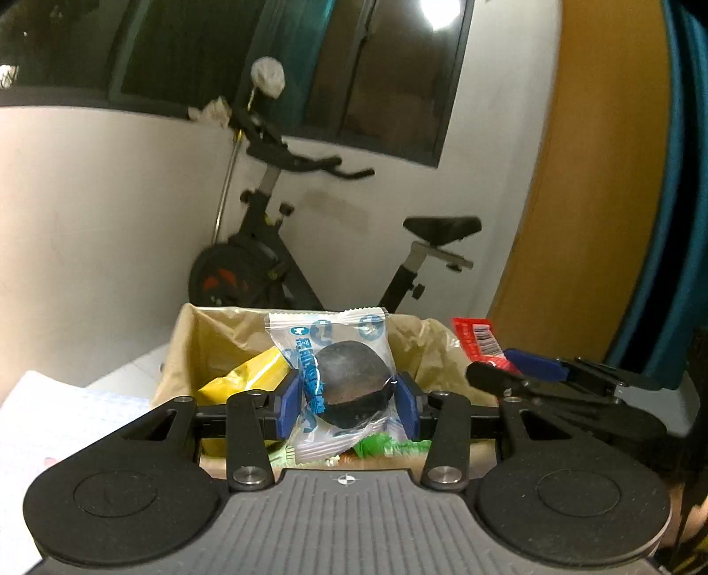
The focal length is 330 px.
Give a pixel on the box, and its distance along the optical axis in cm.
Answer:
(212, 335), 28.5 cm

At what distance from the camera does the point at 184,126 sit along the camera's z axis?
103.5cm

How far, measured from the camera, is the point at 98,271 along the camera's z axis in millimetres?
871

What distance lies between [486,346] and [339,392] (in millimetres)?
120

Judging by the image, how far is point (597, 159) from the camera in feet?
1.569

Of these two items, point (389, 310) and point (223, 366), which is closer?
point (223, 366)

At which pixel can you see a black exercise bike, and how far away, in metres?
(283,261), 1.118 metres

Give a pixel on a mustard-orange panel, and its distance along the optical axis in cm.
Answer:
(593,176), 49.4 cm

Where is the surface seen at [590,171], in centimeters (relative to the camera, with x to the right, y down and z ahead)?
(47.3, -25.6, 49.5)

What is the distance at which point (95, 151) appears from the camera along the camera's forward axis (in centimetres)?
71.3

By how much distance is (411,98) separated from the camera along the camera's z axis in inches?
45.89

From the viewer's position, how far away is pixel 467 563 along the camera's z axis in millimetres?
37

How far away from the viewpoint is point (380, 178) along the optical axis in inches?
47.40

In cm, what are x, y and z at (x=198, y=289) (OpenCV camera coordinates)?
(-63.7, -4.2, 125.1)

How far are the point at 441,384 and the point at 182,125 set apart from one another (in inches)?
50.28

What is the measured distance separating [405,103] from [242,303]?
104.2 cm

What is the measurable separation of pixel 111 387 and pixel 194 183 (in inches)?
34.84

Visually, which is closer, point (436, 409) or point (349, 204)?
point (436, 409)

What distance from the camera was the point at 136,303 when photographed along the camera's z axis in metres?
1.082

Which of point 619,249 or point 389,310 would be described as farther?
point 389,310

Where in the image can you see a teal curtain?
[685,176]
